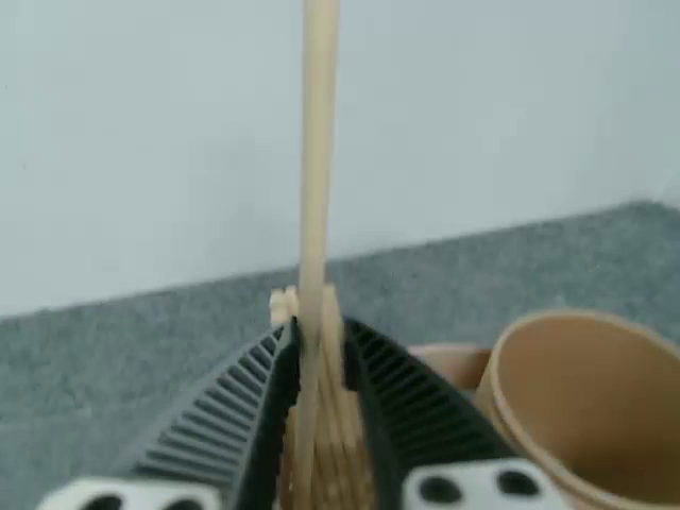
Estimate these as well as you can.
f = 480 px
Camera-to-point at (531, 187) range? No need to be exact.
515 millimetres.
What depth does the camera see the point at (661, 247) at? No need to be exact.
546 millimetres.
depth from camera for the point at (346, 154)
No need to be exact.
392 millimetres.
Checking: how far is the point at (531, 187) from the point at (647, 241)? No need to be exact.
160 millimetres.
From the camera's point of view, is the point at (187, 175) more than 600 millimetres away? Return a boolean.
False
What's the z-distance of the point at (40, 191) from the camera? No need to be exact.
313 millimetres.
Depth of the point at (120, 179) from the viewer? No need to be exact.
329 millimetres.
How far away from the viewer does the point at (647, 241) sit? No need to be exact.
550 millimetres.
